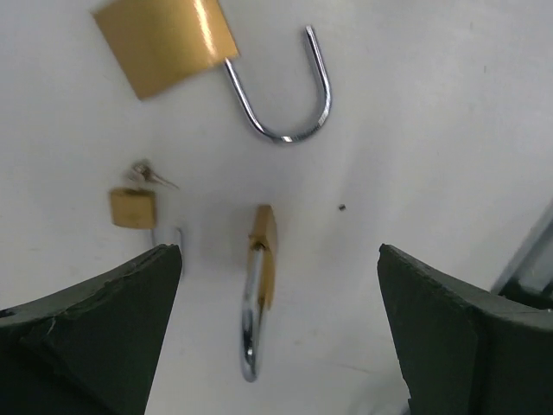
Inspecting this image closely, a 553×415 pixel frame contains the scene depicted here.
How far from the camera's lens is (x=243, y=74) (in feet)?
0.671

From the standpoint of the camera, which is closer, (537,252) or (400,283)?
(400,283)

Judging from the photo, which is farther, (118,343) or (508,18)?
(508,18)

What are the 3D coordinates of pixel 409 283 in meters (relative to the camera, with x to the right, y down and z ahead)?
(0.043, 0.024, 0.110)

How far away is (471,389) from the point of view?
7.4 centimetres

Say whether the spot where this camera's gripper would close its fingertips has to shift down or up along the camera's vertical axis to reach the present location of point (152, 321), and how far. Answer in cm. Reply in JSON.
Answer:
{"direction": "down", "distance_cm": 2.1}

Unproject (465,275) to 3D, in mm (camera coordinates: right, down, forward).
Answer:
(143, 49, 256)

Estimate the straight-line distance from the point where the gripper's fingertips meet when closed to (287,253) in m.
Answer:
0.108

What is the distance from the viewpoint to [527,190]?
0.226 metres

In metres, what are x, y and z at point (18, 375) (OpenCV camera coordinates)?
(-0.046, 0.029, 0.060)

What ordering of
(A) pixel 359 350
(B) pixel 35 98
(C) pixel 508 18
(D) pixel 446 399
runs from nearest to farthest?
(D) pixel 446 399 < (C) pixel 508 18 < (B) pixel 35 98 < (A) pixel 359 350

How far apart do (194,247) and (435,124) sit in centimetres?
18.7

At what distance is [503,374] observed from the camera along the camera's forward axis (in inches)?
2.51

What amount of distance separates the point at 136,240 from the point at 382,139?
0.192 meters

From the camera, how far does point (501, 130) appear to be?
0.210 metres

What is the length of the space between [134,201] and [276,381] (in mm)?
211

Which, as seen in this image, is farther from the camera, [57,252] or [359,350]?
[359,350]

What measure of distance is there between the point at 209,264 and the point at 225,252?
0.057ft

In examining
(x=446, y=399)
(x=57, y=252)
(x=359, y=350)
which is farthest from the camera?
(x=359, y=350)

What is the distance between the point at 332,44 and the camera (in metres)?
0.195

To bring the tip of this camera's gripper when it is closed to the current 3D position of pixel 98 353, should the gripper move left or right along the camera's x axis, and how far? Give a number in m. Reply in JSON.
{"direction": "left", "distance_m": 0.045}

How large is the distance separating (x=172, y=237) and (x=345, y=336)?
166 mm

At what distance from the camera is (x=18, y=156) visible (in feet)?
0.769

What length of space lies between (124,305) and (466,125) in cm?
21.3

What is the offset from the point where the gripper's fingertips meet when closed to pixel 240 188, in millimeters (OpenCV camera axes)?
(-25, -34, 86)

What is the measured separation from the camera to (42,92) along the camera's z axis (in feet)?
0.706

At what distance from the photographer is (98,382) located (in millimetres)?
84
